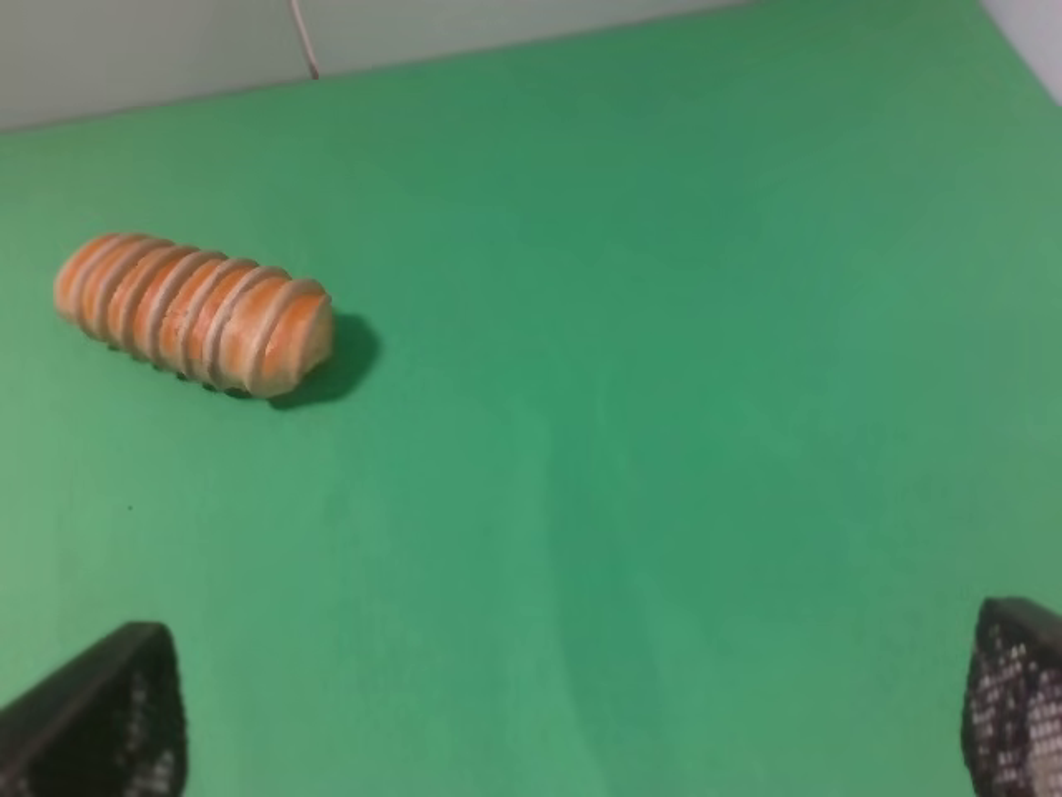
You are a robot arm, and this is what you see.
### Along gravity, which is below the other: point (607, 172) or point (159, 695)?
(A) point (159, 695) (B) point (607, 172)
B

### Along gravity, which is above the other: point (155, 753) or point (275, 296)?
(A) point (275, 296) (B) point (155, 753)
B

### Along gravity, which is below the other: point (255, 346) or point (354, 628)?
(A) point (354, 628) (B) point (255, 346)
A

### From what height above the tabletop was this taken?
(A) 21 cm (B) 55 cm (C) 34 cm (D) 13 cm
C

